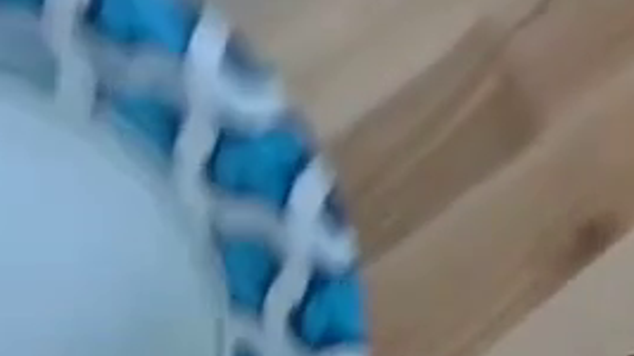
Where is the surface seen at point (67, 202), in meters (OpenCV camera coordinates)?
(-0.052, 0.006, 0.177)

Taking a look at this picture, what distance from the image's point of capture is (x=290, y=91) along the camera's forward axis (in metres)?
0.210

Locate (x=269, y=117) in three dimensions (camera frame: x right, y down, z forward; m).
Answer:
(-0.009, -0.012, 0.166)

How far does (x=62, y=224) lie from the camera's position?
6.97 inches

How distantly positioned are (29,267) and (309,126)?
7.6cm

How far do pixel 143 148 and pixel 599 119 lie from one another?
141mm

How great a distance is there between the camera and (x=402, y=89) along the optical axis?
0.219 m

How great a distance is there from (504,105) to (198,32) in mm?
103

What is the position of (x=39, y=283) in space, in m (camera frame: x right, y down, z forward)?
(-0.058, 0.023, 0.177)

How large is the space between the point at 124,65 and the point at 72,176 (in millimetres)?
28

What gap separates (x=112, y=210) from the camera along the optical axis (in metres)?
0.178

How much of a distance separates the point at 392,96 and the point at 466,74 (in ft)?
0.079

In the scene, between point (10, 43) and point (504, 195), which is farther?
point (504, 195)

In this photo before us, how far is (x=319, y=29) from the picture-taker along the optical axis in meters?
0.213

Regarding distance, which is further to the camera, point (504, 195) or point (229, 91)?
point (504, 195)

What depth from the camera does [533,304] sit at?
229mm

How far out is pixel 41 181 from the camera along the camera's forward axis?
176 millimetres

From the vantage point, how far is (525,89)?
0.230 metres

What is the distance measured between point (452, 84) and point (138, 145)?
0.092 m

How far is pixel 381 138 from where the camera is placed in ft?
0.710

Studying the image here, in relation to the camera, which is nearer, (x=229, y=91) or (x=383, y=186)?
(x=229, y=91)
